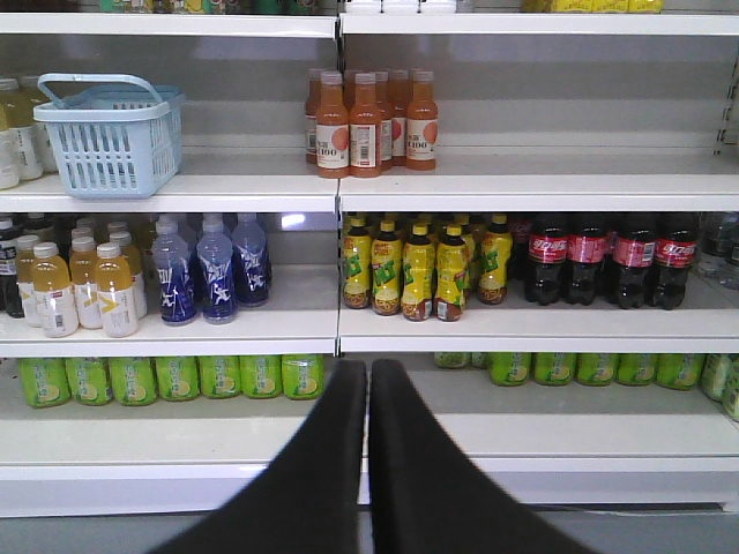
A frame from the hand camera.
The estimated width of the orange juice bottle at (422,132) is 6.1 cm.
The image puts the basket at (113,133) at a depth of 94.2 cm.
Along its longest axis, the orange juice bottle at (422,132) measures 19.8 cm.
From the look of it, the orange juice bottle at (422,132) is 118.0 cm from the camera.
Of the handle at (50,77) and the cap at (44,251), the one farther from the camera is the cap.
